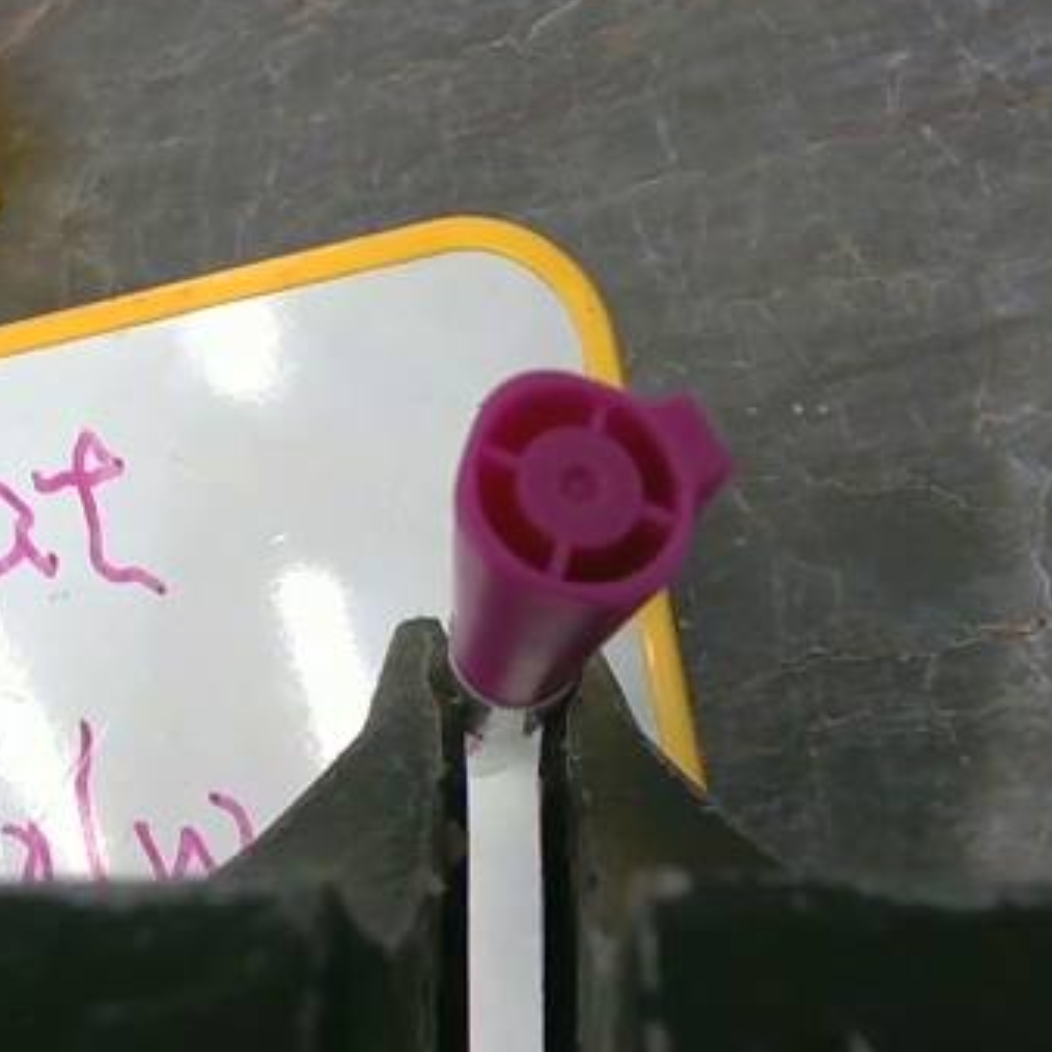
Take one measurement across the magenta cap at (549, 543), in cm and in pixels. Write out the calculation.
True span ≈ 1.3 cm
Edges: (457, 526), (680, 569)
Span in pixels = sqrt((680 - 457)^2 + (569 - 526)^2) = 227 px
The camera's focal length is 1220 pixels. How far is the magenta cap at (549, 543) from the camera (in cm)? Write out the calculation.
Depth = focal length * true span / span in pixels = 1220 * 1.3 / 227 = 7.0 cm
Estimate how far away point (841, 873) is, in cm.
31.0
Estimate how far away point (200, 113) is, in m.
0.507
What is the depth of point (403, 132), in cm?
46.4
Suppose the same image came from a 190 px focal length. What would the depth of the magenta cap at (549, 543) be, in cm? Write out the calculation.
Depth = focal length * true span / span in pixels = 190 * 1.3 / 227 = 1.1 cm
